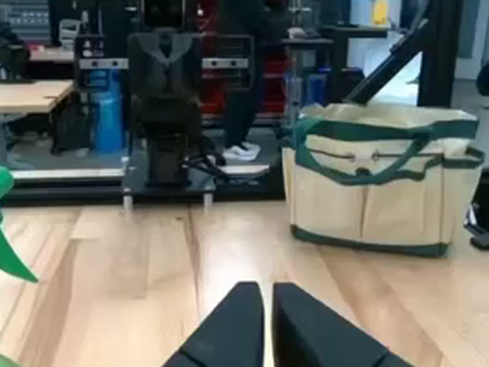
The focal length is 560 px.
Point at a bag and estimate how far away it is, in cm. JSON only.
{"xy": [383, 161], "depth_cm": 55.1}
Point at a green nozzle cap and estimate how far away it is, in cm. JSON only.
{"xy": [0, 181], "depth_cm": 29.3}
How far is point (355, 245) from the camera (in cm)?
61.2
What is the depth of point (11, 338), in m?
0.447
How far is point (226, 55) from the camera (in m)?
0.634
